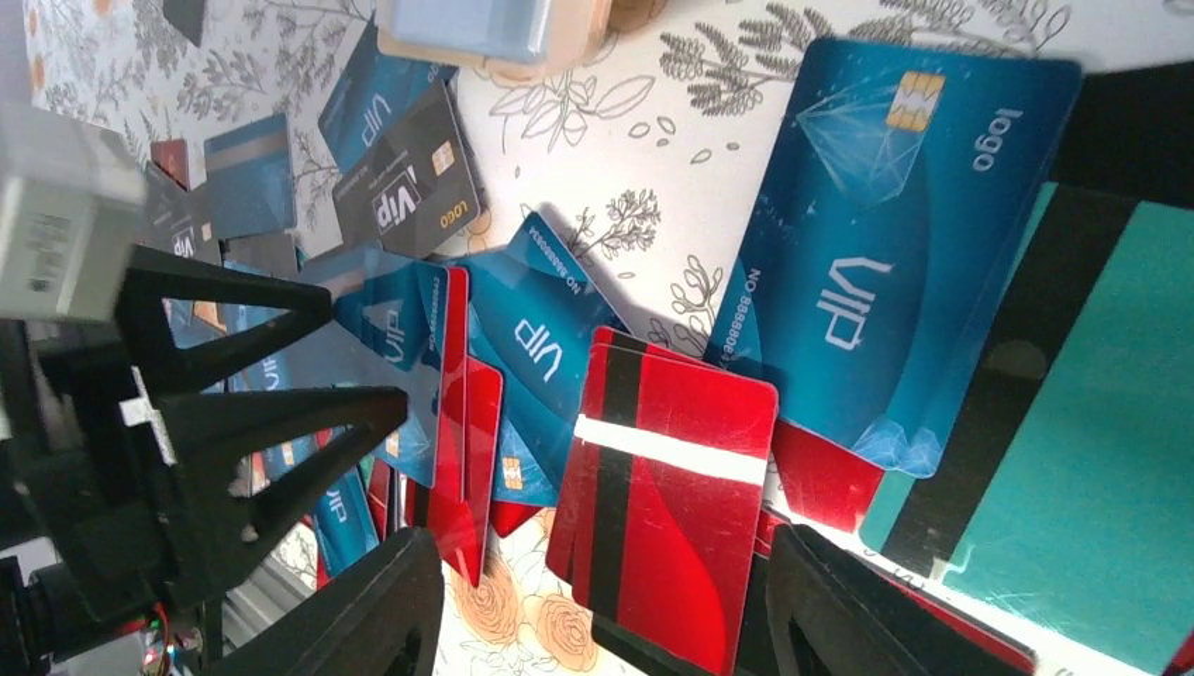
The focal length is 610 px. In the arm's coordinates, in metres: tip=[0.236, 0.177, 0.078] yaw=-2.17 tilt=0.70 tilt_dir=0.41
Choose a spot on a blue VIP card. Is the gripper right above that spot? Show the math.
Blue VIP card: pixel (922, 130)
Spot straight below the gripper: (775, 459)
Gap right in the image ≈ 0.031 m
Gap up in the image ≈ 0.074 m
Image right, in the arm's axes = (cos(yaw), sin(yaw)) = (cos(-2.17), sin(-2.17)) = (-0.564, -0.826)
Image up, in the arm's axes = (-sin(yaw), cos(yaw)) = (0.826, -0.564)
Move = gap right × image right + gap up × image up = 0.031 × (-0.564, -0.826) + 0.074 × (0.826, -0.564) = (0.044, -0.067) m
Goal = tip + move = (0.236, 0.177) + (0.044, -0.067) = (0.280, 0.110) m
Length of the move = √(0.044² + (-0.067)²) = 0.080 m
Lined up (within 0.02 m)? 0.080 ≥ 0.02, so no
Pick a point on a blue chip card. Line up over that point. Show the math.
Blue chip card: pixel (537, 303)
Spot straight below the gripper: (775, 459)
Gap right in the image ≈ -0.076 m
Gap up in the image ≈ 0.037 m
Image right, in the arm's axes = (cos(yaw), sin(yaw)) = (cos(-2.17), sin(-2.17)) = (-0.564, -0.826)
Image up, in the arm's axes = (-sin(yaw), cos(yaw)) = (0.826, -0.564)
Move = gap right × image right + gap up × image up = -0.076 × (-0.564, -0.826) + 0.037 × (0.826, -0.564) = (0.073, 0.042) m
Goal = tip + move = (0.236, 0.177) + (0.073, 0.042) = (0.309, 0.219) m
Length of the move = √(0.073² + 0.042²) = 0.084 m
Lined up before moving (within 0.02 m)? 0.084 ≥ 0.02, so no
